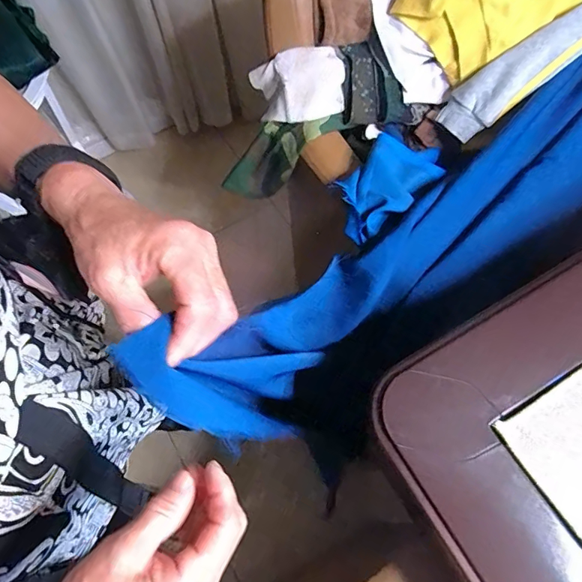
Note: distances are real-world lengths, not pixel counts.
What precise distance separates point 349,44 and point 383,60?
5.4cm

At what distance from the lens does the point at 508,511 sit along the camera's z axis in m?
0.31

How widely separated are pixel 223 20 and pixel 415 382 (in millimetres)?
1131

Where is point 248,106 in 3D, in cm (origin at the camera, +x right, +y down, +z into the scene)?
(-13.9, -60.4, 137.4)

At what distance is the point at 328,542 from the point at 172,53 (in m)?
1.35

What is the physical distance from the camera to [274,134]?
2.187ft

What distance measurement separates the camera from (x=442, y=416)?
1.142ft

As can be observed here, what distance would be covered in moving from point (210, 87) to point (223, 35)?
0.15m

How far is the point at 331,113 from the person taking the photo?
639 millimetres

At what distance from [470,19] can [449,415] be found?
0.51 m

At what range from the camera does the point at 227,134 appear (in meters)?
1.43

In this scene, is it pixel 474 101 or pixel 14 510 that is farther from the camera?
pixel 474 101

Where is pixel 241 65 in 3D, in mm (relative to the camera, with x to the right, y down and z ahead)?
(-148, -680, 1263)

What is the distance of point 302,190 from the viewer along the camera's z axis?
32.18 inches

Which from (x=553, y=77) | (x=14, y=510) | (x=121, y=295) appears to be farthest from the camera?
(x=553, y=77)

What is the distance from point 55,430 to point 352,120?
567mm

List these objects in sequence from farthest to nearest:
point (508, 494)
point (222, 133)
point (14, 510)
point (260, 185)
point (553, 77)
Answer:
point (222, 133), point (260, 185), point (553, 77), point (508, 494), point (14, 510)

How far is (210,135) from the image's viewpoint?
142.5cm

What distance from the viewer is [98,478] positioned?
1.232ft

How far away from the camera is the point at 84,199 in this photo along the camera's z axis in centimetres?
23.6

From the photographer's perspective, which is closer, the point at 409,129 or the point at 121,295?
the point at 121,295

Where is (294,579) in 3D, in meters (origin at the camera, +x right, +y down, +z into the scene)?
(0.008, 0.659, 0.958)
